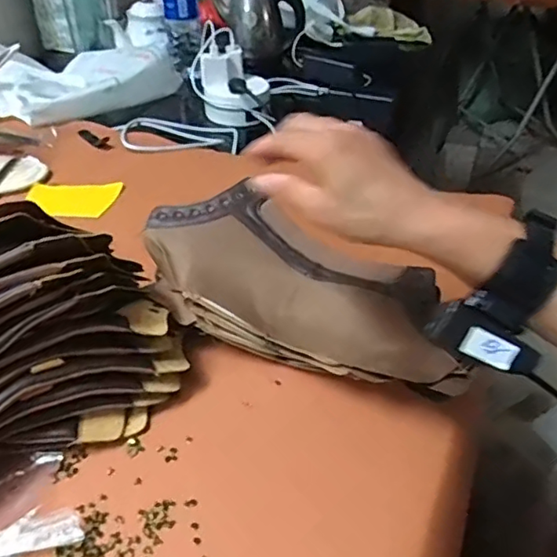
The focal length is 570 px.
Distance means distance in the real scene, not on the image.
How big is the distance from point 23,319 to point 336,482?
26.4 centimetres

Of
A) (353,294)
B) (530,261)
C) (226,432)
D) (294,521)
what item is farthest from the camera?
(353,294)

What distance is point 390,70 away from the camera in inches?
52.18

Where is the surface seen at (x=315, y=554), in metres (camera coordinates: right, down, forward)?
(0.027, 0.199, 0.402)

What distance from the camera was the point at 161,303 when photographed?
52.7 centimetres

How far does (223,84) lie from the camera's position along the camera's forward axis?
1.002 meters

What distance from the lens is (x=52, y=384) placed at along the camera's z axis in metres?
0.444

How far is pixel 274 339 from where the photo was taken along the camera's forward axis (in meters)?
0.507

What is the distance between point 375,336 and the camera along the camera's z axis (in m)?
0.476

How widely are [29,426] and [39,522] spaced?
7.4 cm

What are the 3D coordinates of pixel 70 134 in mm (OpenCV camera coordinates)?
(-330, -229, 932)

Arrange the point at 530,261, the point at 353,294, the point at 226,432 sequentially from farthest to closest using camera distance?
the point at 353,294
the point at 226,432
the point at 530,261

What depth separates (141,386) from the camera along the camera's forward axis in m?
0.476

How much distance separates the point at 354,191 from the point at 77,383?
0.267 meters

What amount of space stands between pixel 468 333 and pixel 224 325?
234 millimetres

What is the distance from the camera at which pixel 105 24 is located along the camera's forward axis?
1.222 metres

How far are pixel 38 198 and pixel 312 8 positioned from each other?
848mm

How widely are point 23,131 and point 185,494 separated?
0.706m

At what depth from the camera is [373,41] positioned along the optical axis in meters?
1.274

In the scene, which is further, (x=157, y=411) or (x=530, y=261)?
(x=157, y=411)

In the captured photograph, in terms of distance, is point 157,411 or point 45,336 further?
point 157,411

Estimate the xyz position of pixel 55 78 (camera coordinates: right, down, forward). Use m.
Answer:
(-0.393, -0.354, 1.037)
